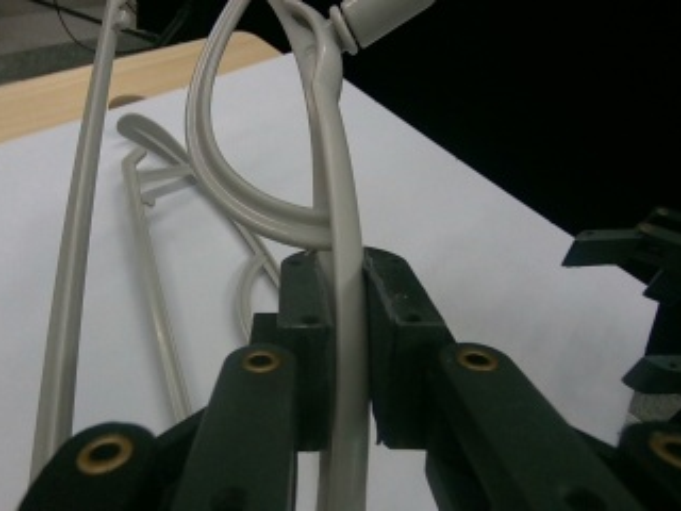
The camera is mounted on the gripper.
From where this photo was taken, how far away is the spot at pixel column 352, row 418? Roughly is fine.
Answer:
Somewhere near 3in.
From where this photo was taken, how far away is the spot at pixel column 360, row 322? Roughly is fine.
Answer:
Somewhere near 4in.
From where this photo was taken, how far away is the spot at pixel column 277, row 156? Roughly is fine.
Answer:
Somewhere near 17in.
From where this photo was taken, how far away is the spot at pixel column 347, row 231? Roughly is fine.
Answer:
Somewhere near 4in.
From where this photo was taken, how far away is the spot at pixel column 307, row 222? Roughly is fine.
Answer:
Somewhere near 4in.
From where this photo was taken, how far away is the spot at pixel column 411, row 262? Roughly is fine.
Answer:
Somewhere near 16in.
